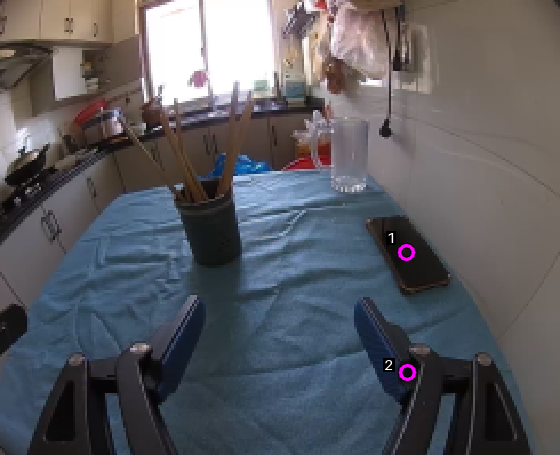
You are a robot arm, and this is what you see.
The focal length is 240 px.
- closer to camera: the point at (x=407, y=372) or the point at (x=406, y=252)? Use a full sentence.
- Checking the point at (x=407, y=372) against the point at (x=406, y=252), the one with less depth is the point at (x=407, y=372).
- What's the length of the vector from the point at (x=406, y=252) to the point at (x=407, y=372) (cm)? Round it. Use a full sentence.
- The vector from the point at (x=406, y=252) to the point at (x=407, y=372) has a length of 29 cm.
